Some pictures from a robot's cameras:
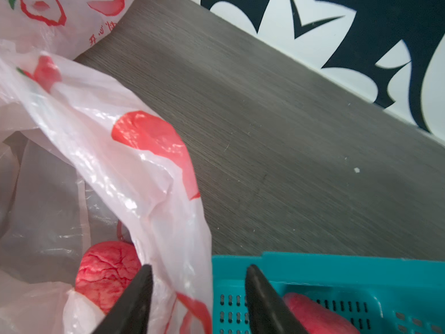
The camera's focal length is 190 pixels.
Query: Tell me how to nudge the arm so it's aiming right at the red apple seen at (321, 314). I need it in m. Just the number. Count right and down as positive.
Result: 0.102, 0.099
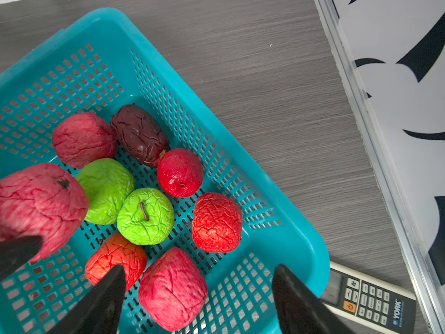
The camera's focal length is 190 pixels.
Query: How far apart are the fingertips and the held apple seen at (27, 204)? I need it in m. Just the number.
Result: 0.123
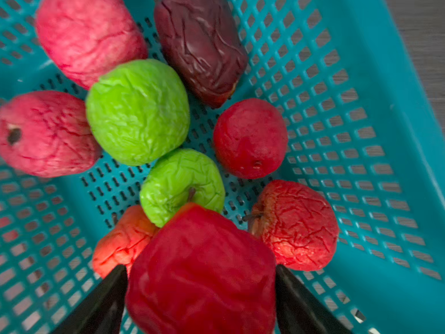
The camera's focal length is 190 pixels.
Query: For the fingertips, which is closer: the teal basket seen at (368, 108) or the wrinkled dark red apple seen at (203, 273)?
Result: wrinkled dark red apple
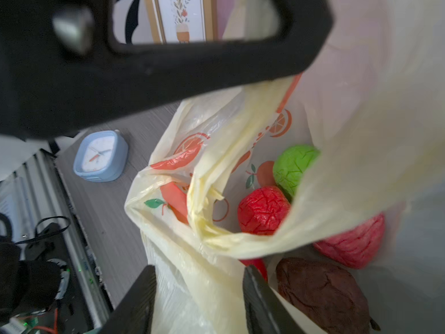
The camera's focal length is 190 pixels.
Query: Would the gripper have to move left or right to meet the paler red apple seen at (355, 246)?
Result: right
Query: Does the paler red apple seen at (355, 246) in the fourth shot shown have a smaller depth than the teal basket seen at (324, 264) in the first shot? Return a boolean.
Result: false
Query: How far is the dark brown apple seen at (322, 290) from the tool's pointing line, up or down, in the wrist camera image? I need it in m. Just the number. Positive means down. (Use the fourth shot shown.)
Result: 0.075
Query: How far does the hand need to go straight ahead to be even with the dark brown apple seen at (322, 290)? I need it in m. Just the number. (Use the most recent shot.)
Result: 0.039
